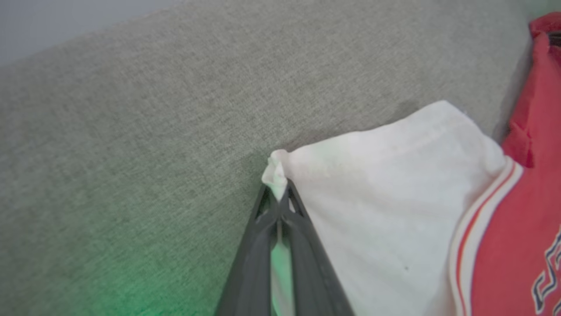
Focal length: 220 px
[INFO] distance camera to the point at 44,244: 0.082 metres
[INFO] the point at 41,220 ↔ the point at 44,244 distance: 0.010 metres
[INFO] depth difference (the point at 520,144 farther than the point at 41,220): 0.071 metres
[INFO] nearer of the point at 53,298 and the point at 521,103: The point at 53,298
